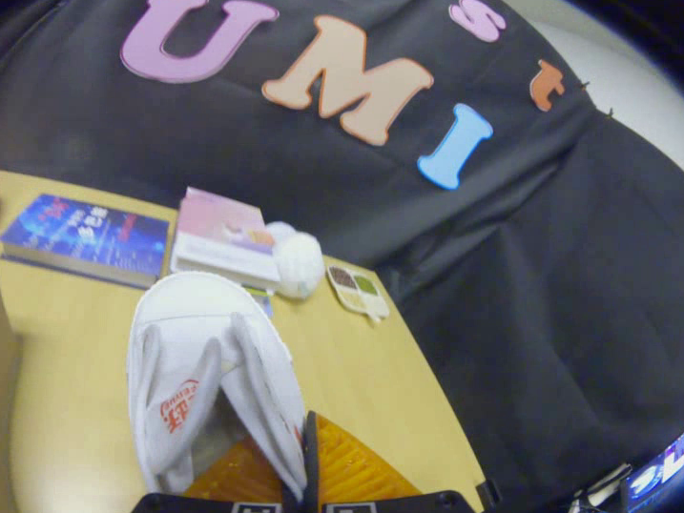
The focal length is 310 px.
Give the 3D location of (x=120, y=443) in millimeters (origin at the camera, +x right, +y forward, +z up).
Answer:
(-210, 189, -199)

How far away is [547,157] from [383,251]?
0.78 m

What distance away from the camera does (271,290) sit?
0.46m

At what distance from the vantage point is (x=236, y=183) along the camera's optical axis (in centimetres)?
71.4

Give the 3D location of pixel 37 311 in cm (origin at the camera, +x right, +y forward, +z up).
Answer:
(-37.3, 24.3, -5.9)

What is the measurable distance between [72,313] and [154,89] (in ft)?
1.83

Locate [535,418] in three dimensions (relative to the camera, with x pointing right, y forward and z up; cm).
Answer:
(64.8, 72.8, -54.6)

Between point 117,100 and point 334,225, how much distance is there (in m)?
0.68

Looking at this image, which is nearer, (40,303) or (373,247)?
(40,303)

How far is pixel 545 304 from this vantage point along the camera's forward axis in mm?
862

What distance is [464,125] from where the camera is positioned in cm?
79.0

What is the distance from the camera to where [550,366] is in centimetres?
77.2

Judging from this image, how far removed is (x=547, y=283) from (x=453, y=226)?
0.39 m

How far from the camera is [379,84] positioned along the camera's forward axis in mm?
654

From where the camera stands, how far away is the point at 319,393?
1.322 ft

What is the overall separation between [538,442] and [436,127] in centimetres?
112.5

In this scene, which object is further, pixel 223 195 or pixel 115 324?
pixel 223 195

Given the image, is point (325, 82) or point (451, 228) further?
point (451, 228)

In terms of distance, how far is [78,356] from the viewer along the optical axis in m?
0.24

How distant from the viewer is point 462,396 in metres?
0.94

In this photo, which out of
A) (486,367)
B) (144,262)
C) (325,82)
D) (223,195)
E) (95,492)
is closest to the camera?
(95,492)

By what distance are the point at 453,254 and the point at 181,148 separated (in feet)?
2.93

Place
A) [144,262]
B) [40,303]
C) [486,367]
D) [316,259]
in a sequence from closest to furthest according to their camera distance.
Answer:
[40,303], [144,262], [316,259], [486,367]
